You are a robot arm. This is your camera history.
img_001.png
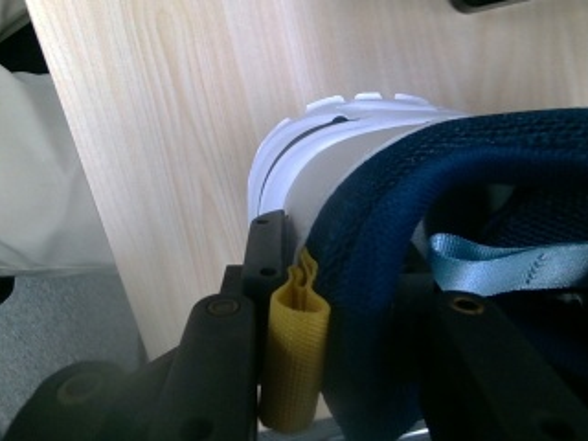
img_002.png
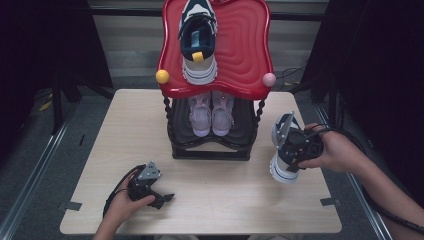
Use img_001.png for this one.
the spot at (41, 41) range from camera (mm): 226
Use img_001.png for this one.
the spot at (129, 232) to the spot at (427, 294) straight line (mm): 217
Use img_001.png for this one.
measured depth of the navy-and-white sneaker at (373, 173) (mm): 82
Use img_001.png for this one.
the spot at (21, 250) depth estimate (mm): 311
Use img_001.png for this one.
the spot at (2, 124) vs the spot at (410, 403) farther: spot at (2, 124)
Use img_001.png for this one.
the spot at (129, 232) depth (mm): 252
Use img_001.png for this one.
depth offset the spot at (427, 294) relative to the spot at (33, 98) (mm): -254
